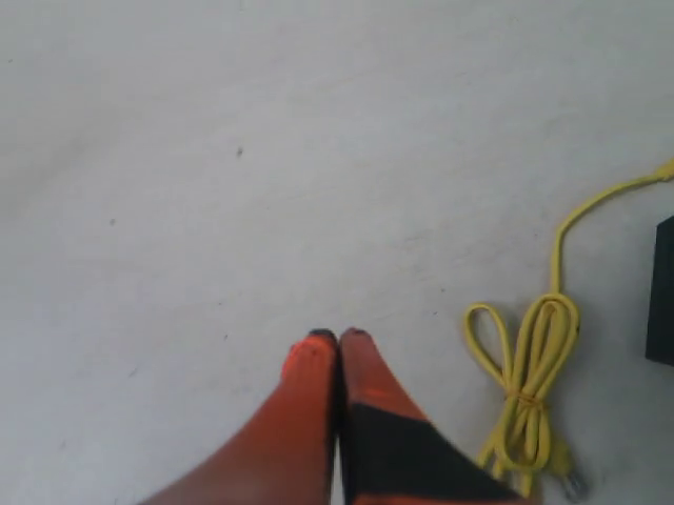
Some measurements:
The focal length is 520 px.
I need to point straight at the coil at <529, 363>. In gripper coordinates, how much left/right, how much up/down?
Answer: 9.9 cm right, 8.9 cm down
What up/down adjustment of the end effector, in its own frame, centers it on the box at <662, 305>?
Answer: 6.5 cm down
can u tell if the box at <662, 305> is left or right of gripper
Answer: right
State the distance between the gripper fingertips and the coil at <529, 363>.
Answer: 18.5 cm
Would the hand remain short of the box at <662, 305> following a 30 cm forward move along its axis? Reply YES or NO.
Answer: NO
